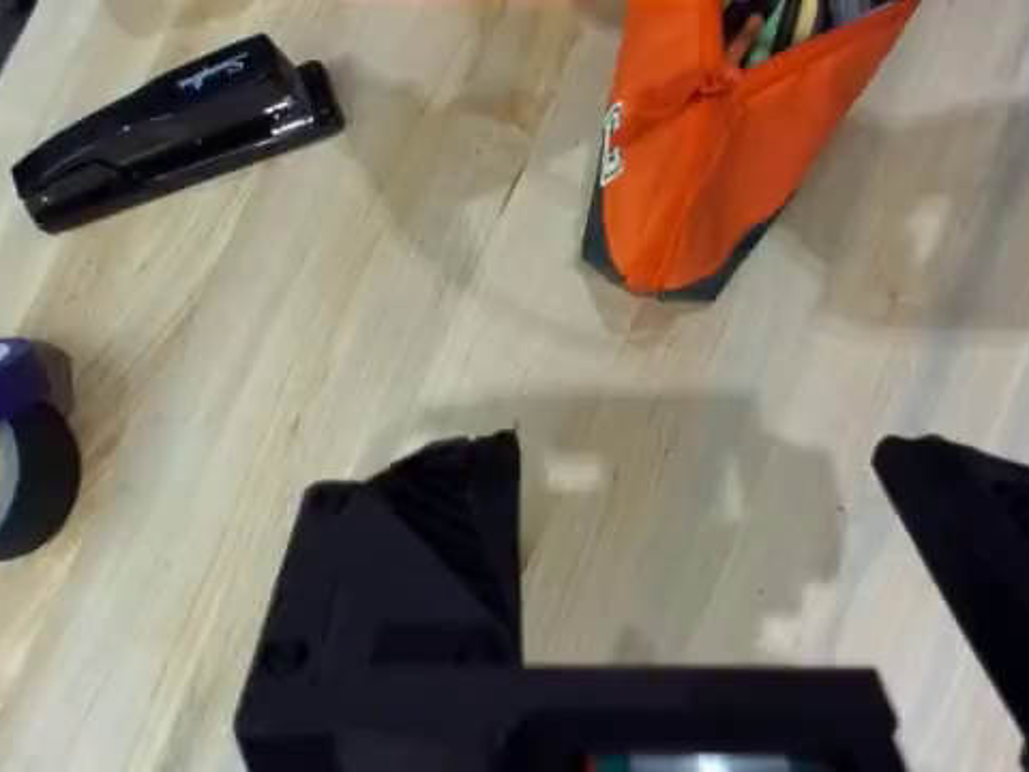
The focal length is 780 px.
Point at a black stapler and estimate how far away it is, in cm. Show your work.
Position in the image: (239, 106)
Edges: (15, 185), (324, 74)
Apparent span = √((324 − 15)² + (185 − 74)²) = 328 px
Physical span ≈ 17.5 cm
Depth = focal length × physical span ÷ apparent span = 780 × 17.5 ÷ 328 = 41.6 cm
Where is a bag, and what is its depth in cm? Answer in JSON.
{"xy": [721, 129], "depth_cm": 33.4}
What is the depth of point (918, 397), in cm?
40.1
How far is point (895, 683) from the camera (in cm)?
38.5
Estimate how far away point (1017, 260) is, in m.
0.41
